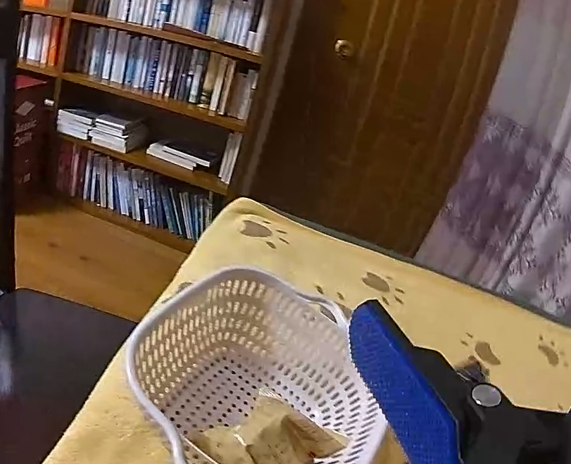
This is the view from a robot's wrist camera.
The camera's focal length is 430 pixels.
the wooden bookshelf at pixel <148, 75> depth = 1.53 m.
the brown door at pixel <408, 40> observed depth = 1.54 m.
